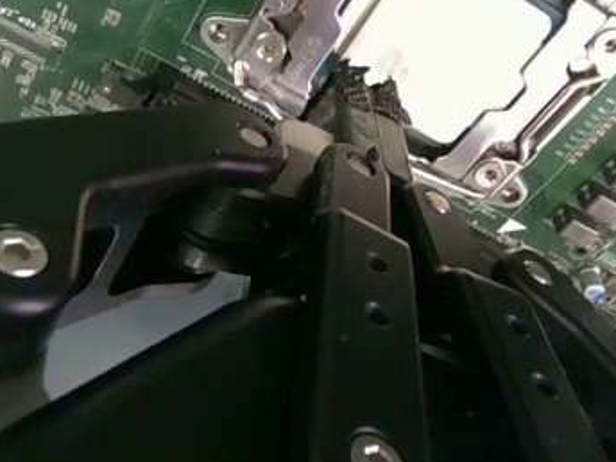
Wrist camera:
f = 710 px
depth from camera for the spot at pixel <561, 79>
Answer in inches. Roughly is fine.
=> 7
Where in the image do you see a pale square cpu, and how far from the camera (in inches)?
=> <470, 43>, 7 inches
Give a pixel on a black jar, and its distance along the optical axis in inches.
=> Black jar not found.
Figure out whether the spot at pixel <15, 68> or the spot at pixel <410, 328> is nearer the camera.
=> spot at pixel <410, 328>
